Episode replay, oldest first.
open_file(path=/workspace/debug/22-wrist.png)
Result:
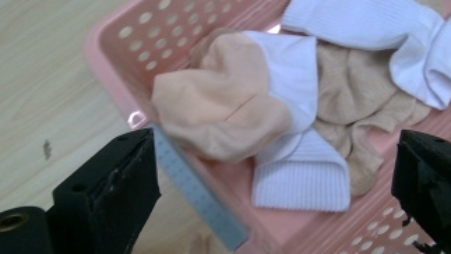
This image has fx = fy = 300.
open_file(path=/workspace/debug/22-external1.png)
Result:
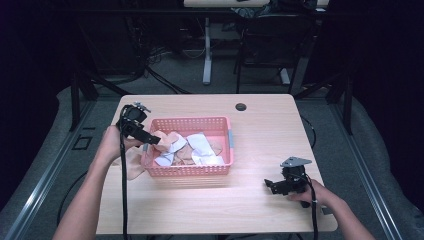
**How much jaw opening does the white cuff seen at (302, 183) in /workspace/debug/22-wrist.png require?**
About 6 centimetres.

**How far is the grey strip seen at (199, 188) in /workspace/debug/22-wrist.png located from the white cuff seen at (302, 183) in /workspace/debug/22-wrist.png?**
About 9 centimetres.

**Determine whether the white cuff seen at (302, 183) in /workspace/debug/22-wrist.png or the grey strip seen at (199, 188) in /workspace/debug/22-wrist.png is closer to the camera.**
The grey strip.

